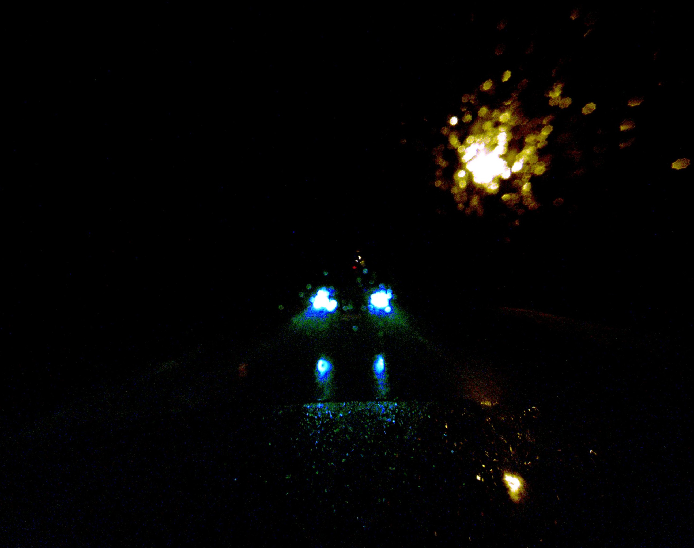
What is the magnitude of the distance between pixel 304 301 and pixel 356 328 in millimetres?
8794

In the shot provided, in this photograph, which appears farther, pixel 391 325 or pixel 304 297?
pixel 304 297

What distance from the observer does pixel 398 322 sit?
796 cm

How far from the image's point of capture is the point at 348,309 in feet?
18.7

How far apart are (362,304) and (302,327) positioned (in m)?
2.49

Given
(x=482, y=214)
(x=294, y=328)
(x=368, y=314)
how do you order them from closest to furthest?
(x=368, y=314)
(x=294, y=328)
(x=482, y=214)

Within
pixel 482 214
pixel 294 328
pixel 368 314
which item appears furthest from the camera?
pixel 482 214

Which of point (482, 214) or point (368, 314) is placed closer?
point (368, 314)

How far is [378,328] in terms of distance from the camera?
19.5 ft

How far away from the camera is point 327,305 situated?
19.2ft

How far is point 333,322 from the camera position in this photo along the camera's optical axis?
5.68 meters

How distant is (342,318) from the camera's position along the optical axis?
576cm

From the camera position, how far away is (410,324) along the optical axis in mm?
7638

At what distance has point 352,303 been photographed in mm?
5868

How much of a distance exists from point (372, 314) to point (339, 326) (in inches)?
33.1

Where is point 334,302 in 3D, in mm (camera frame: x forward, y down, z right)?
(5900, 617, -342)

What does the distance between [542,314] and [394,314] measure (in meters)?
5.24

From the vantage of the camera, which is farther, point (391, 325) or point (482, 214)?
point (482, 214)

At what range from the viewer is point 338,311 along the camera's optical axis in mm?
5694

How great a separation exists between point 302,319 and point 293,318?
0.32m

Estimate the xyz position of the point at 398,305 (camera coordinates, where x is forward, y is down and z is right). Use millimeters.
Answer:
(11840, 1378, 2426)

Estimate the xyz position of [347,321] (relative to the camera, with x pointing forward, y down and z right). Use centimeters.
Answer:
(563, 103, -2)

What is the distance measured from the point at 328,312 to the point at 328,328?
15.1 inches
